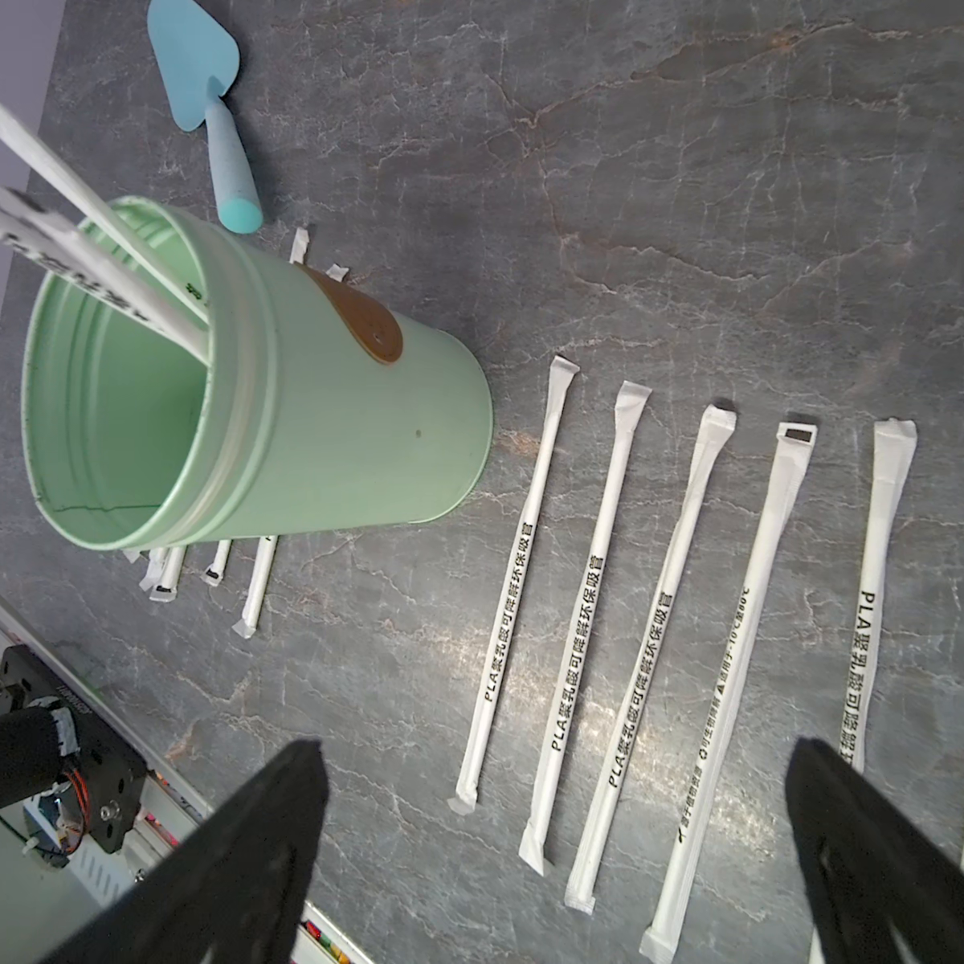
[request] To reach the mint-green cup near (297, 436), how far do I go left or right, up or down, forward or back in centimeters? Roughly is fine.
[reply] 9 centimeters to the left, 2 centimeters up and 10 centimeters forward.
